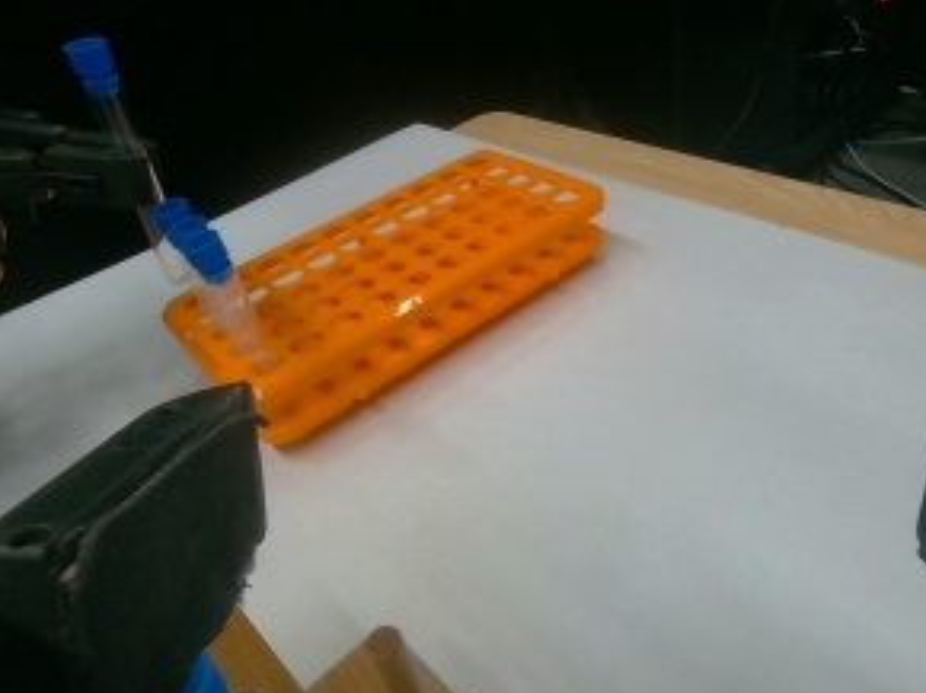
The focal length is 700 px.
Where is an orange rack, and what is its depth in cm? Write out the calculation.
Location: (387, 285)
Edge pixels: (215, 379), (594, 189)
Size in the image = sqrt((594 - 215)^2 + (379 - 189)^2) = 424 px
Physical size: about 23.8 cm
Depth = focal length * physical size / size in the image = 700 * 23.8 / 424 = 39.3 cm
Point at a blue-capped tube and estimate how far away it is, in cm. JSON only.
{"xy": [84, 49], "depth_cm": 28.2}
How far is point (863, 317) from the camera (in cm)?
36.4
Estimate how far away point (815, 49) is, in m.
1.623
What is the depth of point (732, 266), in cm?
41.8
